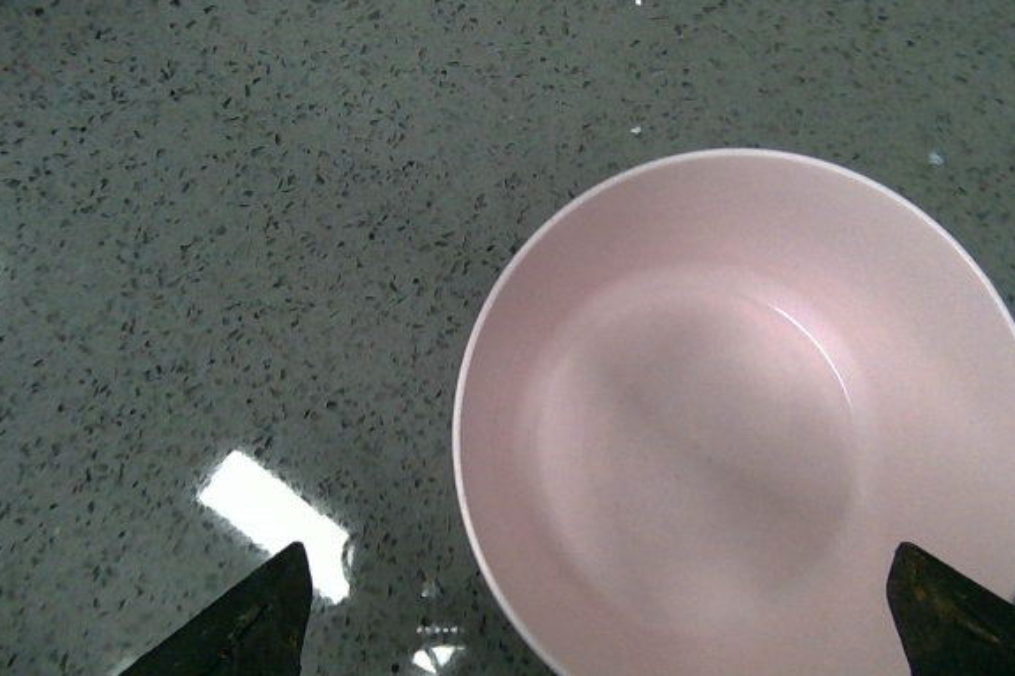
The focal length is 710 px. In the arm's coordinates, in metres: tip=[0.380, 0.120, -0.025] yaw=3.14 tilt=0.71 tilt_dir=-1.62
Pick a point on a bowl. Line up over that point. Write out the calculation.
Bowl: at (745, 378)
Where the gripper would land: (548, 552)
Gap right in the image: about 0.050 m
Gap up in the image: about 0.044 m
Image right, in the arm's axes = (cos(yaw), sin(yaw)) = (cos(3.14), sin(3.14)) = (-1.000, 0.002)
Image up, in the arm's axes = (-sin(yaw), cos(yaw)) = (-0.002, -1.000)
Move = gap right * image right + gap up * image up = 0.050 * (-1.000, 0.002) + 0.044 * (-0.002, -1.000) = (-0.050, -0.044) m
Target = tip + move = (0.380, 0.120) + (-0.050, -0.044) = (0.330, 0.076) m
Length of the move = sqrt((-0.050)^2 + (-0.044)^2) = 0.067 m
Already lined up (within 0.02 m)? 0.067 >= 0.02, so no
